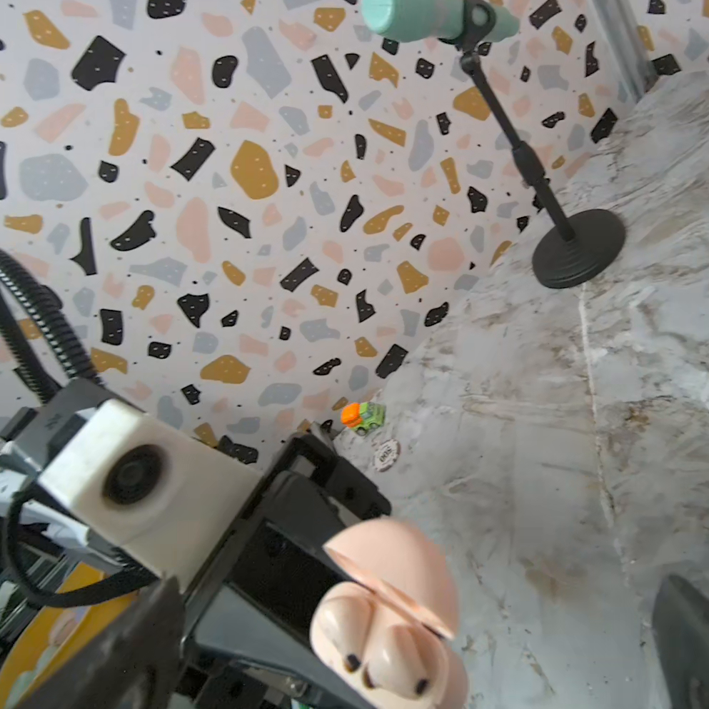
Query: please estimate depth for the earbud at (397, 670)
A. 4.8 inches
B. 15.1 inches
C. 10.3 inches
D. 7.0 inches
Result: A.
Query: How big is the gap between the gripper tips and the mint-green microphone at (407, 13)?
A. 28.7 inches
B. 16.2 inches
Result: B.
Query: Looking at the wrist feed, should the fingers be moved up or down to point at the earbud at (397, 670)?
A. down
B. up
Result: A.
